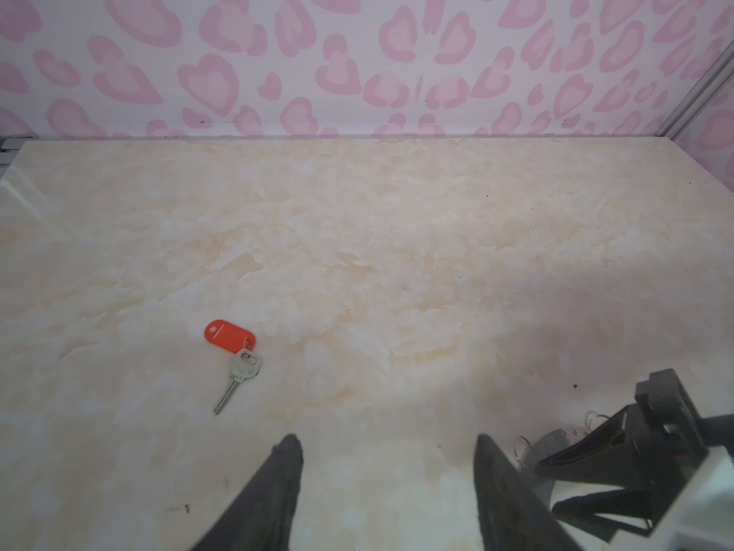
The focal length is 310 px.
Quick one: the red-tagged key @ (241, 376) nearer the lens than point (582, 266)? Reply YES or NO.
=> YES
